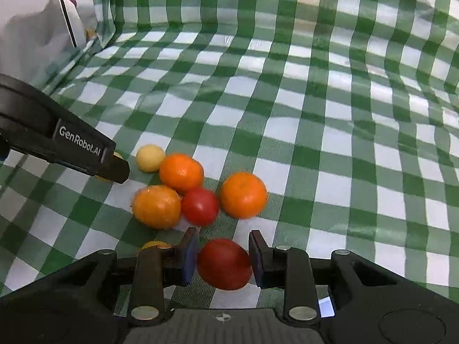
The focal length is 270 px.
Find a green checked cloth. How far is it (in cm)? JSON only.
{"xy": [344, 69], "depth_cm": 33.3}
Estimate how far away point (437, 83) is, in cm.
32.6
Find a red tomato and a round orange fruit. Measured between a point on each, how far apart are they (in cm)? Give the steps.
Red tomato: pixel (199, 204), depth ≈ 21.2 cm
Round orange fruit: pixel (155, 206), depth ≈ 20.4 cm
Difference across the image ≈ 3.4 cm
Depth difference = 21.2 - 20.4 = 0.8 cm
Straight-line distance = √(difference across the image² + depth difference²) = √(3.4² + 0.8²) = 3.5 cm
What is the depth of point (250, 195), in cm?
21.0
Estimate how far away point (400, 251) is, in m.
0.193
